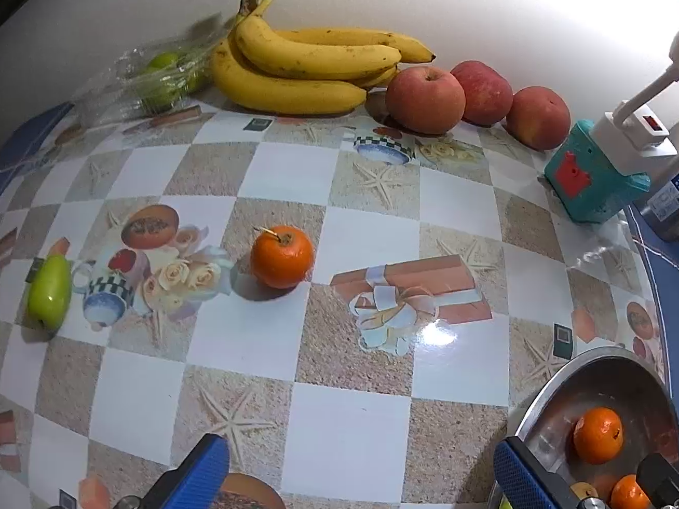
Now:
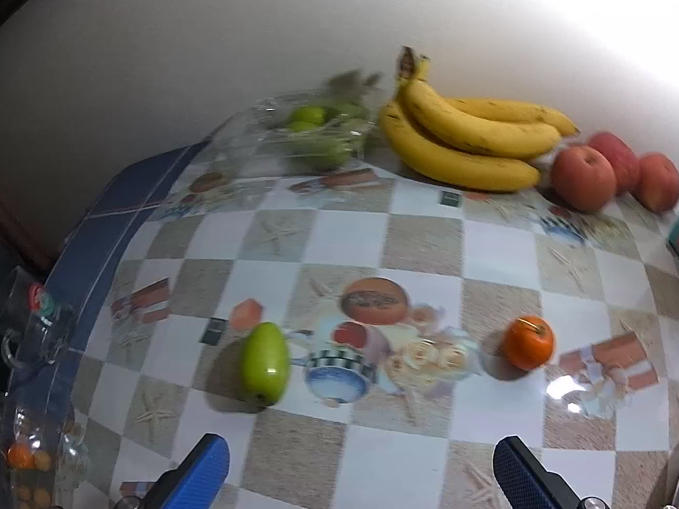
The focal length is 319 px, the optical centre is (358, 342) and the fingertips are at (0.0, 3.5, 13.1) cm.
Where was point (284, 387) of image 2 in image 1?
[65, 314]
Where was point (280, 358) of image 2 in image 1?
[58, 285]
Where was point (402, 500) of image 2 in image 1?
[141, 428]
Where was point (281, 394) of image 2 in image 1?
[62, 321]
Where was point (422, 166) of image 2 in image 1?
[238, 96]
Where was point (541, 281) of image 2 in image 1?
[331, 197]
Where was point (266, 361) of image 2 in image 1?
[47, 289]
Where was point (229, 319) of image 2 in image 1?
[46, 258]
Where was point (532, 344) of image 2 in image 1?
[272, 255]
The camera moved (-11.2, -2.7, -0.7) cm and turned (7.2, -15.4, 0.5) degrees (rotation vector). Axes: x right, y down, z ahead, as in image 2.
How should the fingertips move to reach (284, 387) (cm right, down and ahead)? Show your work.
Same point in image 1: (65, 314)
Lens distortion: too large to triangulate
Estimated depth ≈ 20.5 cm
Right of the camera = (x − centre x) × depth ÷ focal length = (284 − 358) × 20.5 ÷ 319 = -4.8 cm
Down from the camera = (y − centre y) × depth ÷ focal length = (387 − 342) × 20.5 ÷ 319 = 2.9 cm
Offset = (right, down, depth) − fingertips = (-4.8, 2.9, 20.5) − (0.0, 3.5, 13.1) = (-4.8, -0.6, 7.4) cm
Between the fingers? no
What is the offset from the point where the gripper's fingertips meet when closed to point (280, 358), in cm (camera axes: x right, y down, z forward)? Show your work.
Same point in image 1: (58, 285)
Lens distortion: too large to triangulate
Estimated depth ≈ 20.5 cm
Right of the camera = (x − centre x) × depth ÷ focal length = (280 − 358) × 20.5 ÷ 319 = -5.0 cm
Down from the camera = (y − centre y) × depth ÷ focal length = (358 − 342) × 20.5 ÷ 319 = 1.0 cm
Offset = (right, down, depth) − fingertips = (-5.0, 1.0, 20.5) − (0.0, 3.5, 13.1) = (-5.0, -2.5, 7.4) cm
Between the fingers? no
